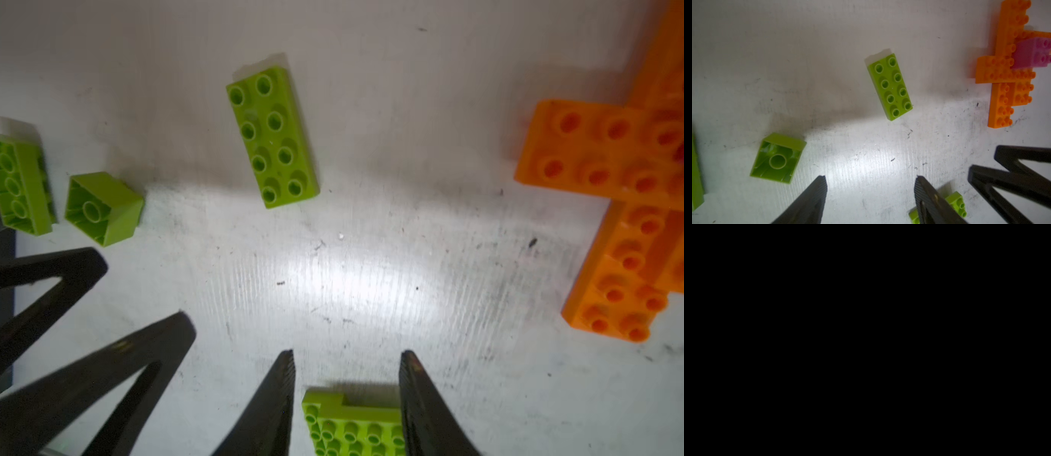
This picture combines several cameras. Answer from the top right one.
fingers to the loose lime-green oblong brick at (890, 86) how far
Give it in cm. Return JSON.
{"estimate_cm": 8.9}

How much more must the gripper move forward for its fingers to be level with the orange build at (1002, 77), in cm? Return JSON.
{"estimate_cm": 10.0}

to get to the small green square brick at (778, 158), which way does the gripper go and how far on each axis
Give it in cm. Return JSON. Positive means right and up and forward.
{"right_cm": -8.1, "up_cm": 0.4, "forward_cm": 1.9}

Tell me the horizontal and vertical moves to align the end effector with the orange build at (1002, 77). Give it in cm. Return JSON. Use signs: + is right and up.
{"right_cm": 17.0, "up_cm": 5.2}

